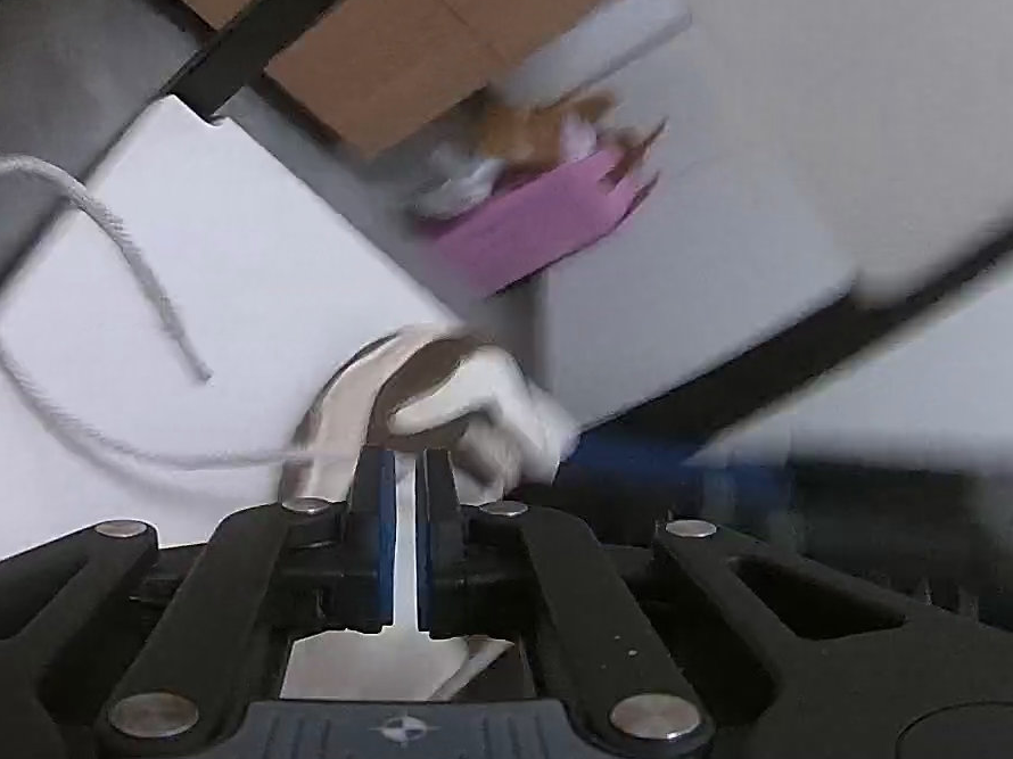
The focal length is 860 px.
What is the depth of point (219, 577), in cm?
8.3
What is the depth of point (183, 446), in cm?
27.5
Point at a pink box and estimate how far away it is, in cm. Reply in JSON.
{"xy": [562, 209], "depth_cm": 117.9}
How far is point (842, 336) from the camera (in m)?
0.420
